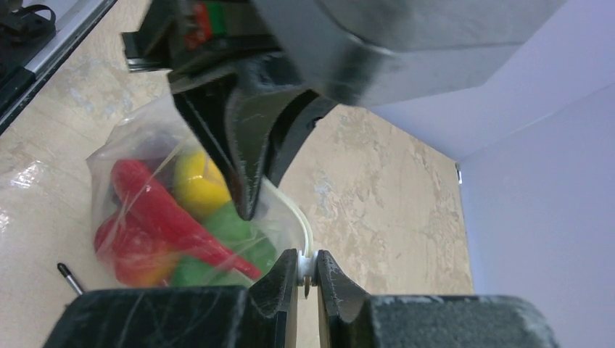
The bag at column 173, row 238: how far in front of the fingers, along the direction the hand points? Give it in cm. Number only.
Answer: 4.5
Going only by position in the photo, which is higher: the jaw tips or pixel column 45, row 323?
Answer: The jaw tips
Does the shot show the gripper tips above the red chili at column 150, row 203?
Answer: No
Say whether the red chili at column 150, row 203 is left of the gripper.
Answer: Yes
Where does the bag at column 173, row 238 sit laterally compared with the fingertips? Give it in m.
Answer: 0.090 left
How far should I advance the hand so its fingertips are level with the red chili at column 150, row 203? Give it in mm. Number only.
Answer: 68
